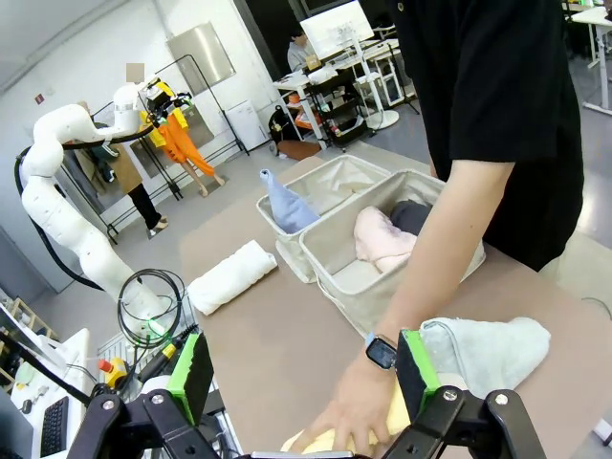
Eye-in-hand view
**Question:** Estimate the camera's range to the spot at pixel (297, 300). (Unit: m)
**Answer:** Looks like 0.733 metres.

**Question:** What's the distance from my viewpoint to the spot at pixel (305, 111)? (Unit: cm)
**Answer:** About 345.8 centimetres from the camera.

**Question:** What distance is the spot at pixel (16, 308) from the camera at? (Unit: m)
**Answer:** 2.421 metres.

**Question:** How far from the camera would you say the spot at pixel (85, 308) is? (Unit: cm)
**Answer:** It's about 306.7 centimetres away.

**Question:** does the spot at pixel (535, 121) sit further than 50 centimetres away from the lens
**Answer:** No

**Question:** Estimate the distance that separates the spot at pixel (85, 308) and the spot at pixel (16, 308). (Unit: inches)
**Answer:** I'd say 31.0 inches.

